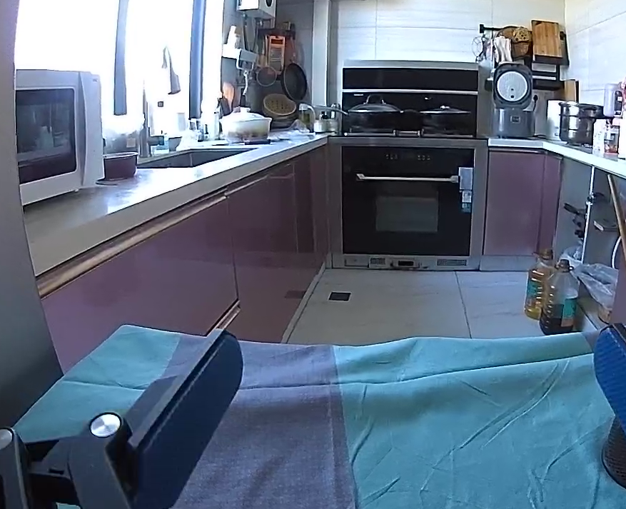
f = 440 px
dist the surface at column 382, row 90 to the surface at column 473, row 63?
(a) 0.60 m
(b) 0.27 m
(c) 0.06 m
(d) 0.13 m
a
dist the surface at column 235, row 56 to the surface at column 329, row 47?
(a) 0.35 m
(b) 3.24 m
(c) 1.54 m
(d) 0.73 m
d
dist the surface at column 455, row 494 to the surface at column 482, row 13?
(a) 1.38 m
(b) 2.83 m
(c) 0.33 m
(d) 0.67 m
b
